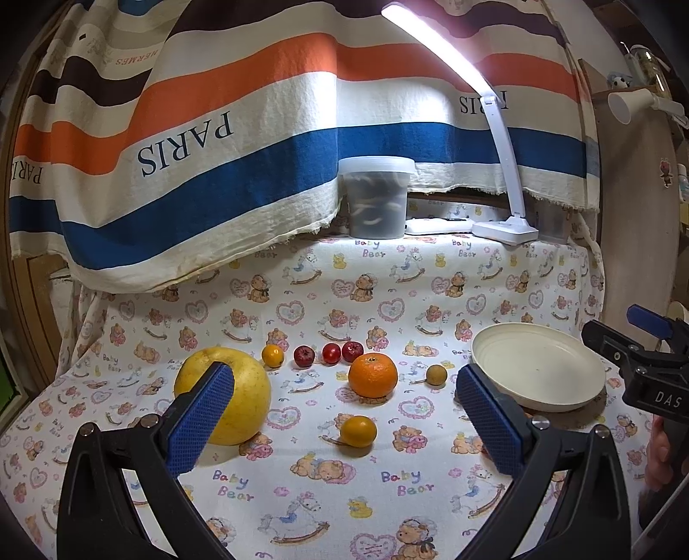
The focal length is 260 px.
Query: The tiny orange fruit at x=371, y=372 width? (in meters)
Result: 0.049 m or so.
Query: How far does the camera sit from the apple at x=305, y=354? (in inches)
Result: Estimated at 12.3 in.
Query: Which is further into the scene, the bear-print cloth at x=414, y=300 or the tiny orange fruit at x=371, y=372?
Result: The bear-print cloth is the more distant one.
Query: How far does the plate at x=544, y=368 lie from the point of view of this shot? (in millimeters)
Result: About 257 mm.
